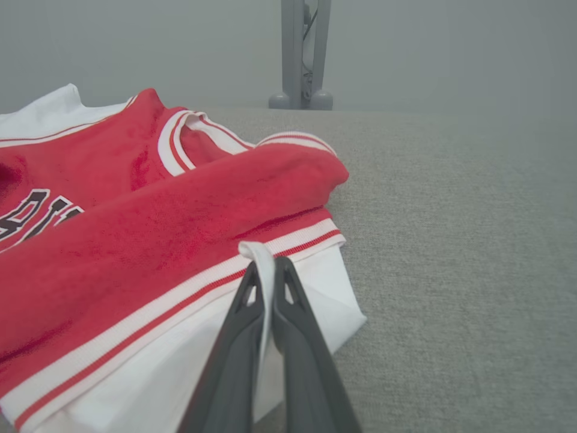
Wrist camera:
Operator: Tell me the distance from the viewpoint to pixel (329, 24).
Robot: 18 inches
Operator: Estimate the distance from the camera to pixel (100, 335).
Robot: 4 inches
Operator: Under 9 inches from the camera, pixel (515, 319)? (Y/N)
Robot: Y
Operator: Has pixel (379, 194) got more than 3 inches of space between it and the camera? (Y/N)
Robot: Y
